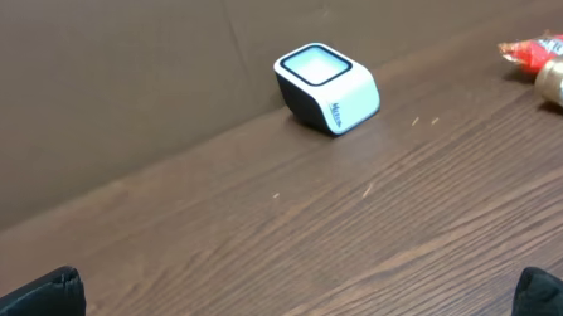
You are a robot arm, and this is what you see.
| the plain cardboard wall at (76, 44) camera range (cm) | 53.9 |
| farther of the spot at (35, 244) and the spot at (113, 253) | spot at (35, 244) |
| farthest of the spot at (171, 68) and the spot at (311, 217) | spot at (171, 68) |
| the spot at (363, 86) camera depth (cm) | 51.6 |
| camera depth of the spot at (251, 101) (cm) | 64.5 |
